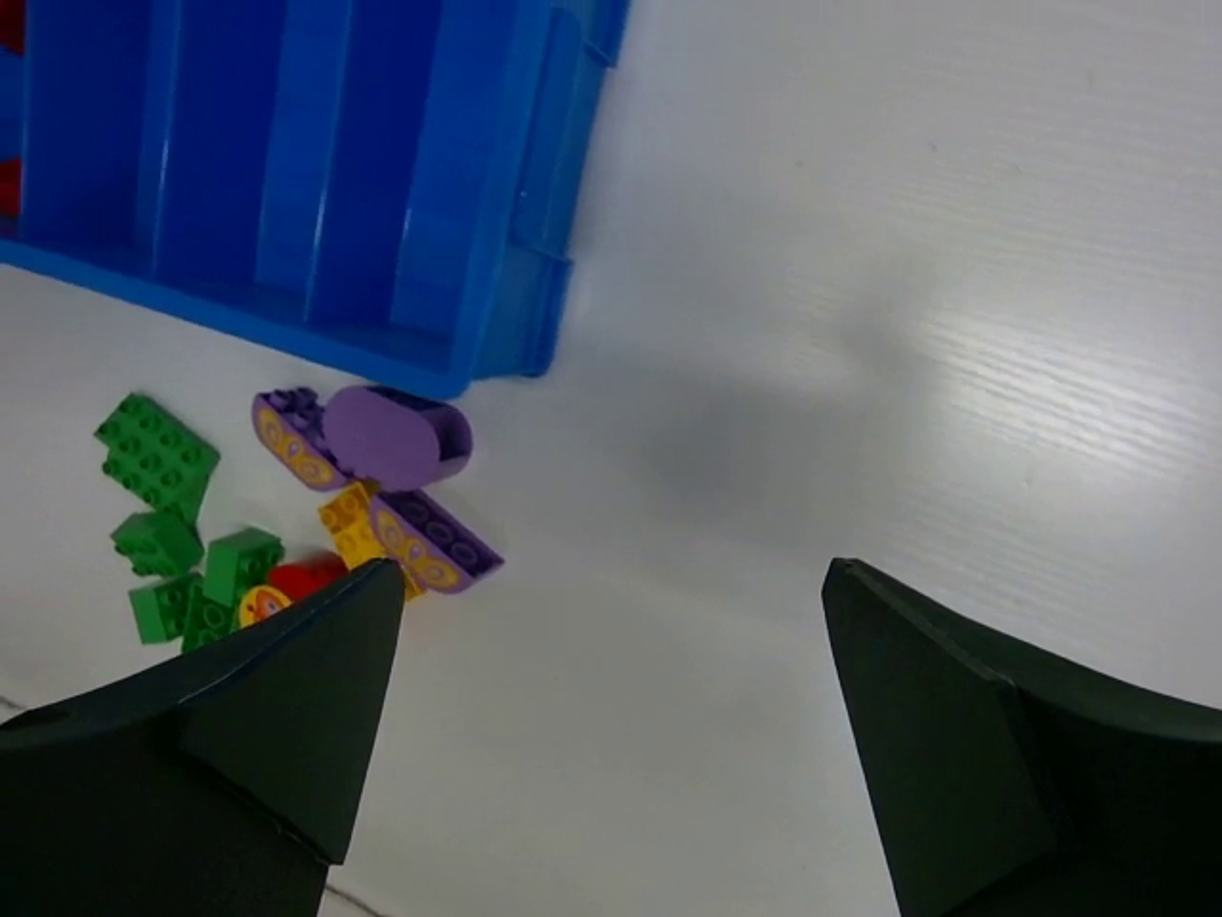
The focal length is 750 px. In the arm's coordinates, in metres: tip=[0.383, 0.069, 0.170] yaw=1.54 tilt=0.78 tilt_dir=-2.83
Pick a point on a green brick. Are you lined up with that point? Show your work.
Green brick: pixel (159, 606)
Where the gripper would land if lowered vertically: (750, 465)
Gap right in the picture ≈ -0.315 m
Gap up in the picture ≈ -0.086 m
Picture right, in the arm's axes = (cos(yaw), sin(yaw)) = (cos(1.54), sin(1.54)) = (0.031, 1.000)
Picture up, in the arm's axes = (-sin(yaw), cos(yaw)) = (-1.000, 0.031)
Move = gap right · picture right + gap up · picture up = -0.315 · (0.031, 1.000) + (-0.086) · (-1.000, 0.031) = (0.076, -0.318) m
Goal = tip + move = (0.383, 0.069) + (0.076, -0.318) = (0.459, -0.249) m
Distance to move = √(0.076² + (-0.318)²) = 0.327 m
Lined up (within 0.02 m)? 0.327 ≥ 0.02, so no
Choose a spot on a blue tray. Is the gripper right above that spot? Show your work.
Blue tray: pixel (333, 182)
Where the gripper would land if lowered vertically: (750, 465)
Gap right in the picture ≈ -0.159 m
Gap up in the picture ≈ 0.115 m
Picture right, in the arm's axes = (cos(yaw), sin(yaw)) = (cos(1.54), sin(1.54)) = (0.031, 1.000)
Picture up, in the arm's axes = (-sin(yaw), cos(yaw)) = (-1.000, 0.031)
Move = gap right · picture right + gap up · picture up = -0.159 · (0.031, 1.000) + 0.115 · (-1.000, 0.031) = (-0.120, -0.155) m
Goal = tip + move = (0.383, 0.069) + (-0.120, -0.155) = (0.263, -0.086) m
Distance to move = √((-0.120)² + (-0.155)²) = 0.196 m
Lined up (within 0.02 m)? 0.196 ≥ 0.02, so no
